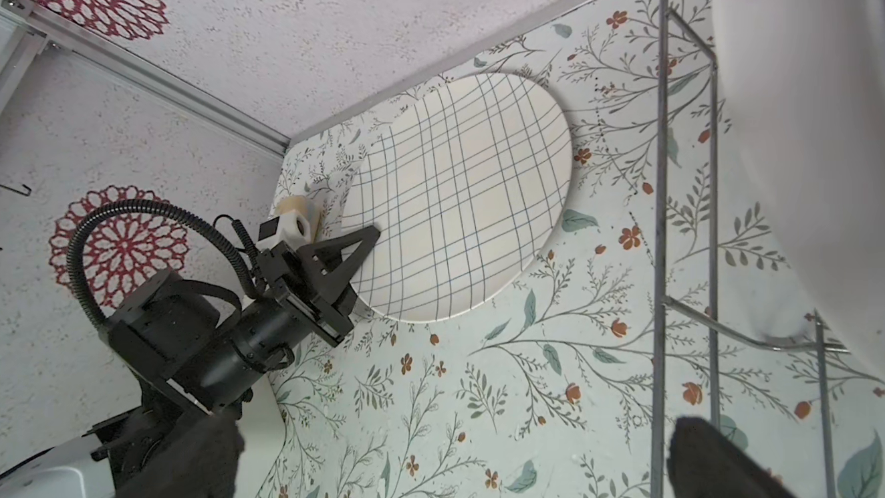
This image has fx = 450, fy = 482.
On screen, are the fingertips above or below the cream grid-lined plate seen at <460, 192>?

Below.

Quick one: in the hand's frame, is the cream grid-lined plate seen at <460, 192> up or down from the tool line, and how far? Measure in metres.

Down 0.12 m.

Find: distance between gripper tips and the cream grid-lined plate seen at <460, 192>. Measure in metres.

0.38 m.

